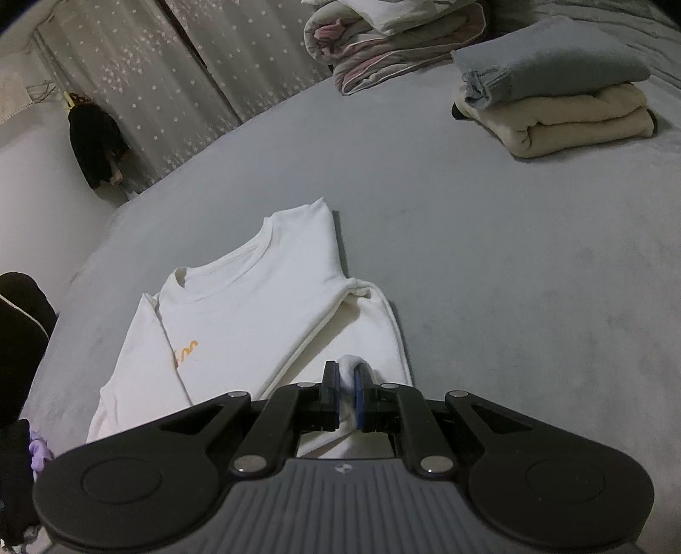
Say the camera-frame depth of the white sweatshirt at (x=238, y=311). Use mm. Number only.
261
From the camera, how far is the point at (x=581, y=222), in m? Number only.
0.172
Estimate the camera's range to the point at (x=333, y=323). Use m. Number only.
0.204
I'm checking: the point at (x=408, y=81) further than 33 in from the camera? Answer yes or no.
no
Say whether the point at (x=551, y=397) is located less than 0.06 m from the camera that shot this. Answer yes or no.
no
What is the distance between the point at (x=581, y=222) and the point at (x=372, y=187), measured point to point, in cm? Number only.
20.4
